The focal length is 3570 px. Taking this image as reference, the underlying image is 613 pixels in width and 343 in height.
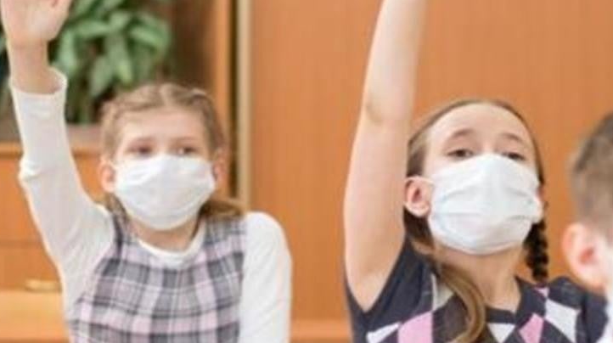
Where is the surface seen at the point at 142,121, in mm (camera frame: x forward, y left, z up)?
(5902, 271, 82)

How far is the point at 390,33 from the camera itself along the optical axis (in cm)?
407

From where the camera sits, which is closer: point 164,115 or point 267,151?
point 164,115

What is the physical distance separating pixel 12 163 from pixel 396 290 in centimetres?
535

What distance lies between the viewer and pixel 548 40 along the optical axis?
1000cm

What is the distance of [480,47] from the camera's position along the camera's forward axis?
9.94 metres

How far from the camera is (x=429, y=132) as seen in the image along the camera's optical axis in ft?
15.0

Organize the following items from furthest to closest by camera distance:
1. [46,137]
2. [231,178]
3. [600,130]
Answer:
[231,178] → [46,137] → [600,130]

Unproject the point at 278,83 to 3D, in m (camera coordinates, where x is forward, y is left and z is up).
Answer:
(9.79, 0.08, 0.24)

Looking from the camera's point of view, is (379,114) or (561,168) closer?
(379,114)

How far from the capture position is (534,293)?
4385mm

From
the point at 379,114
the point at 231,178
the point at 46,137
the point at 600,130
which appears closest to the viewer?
the point at 600,130

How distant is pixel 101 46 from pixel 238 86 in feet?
1.36

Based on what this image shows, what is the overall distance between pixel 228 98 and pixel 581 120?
1038mm

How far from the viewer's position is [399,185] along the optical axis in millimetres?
4234

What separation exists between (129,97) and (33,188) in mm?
358

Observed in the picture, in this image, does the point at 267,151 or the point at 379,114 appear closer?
the point at 379,114

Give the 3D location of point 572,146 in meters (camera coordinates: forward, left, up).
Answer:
(9.90, -0.74, 0.07)

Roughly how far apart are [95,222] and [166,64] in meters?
4.14

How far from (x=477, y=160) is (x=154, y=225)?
1459mm

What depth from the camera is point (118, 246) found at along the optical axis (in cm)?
584

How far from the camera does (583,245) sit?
10.0 ft

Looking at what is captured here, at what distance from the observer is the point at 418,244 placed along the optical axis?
4642mm
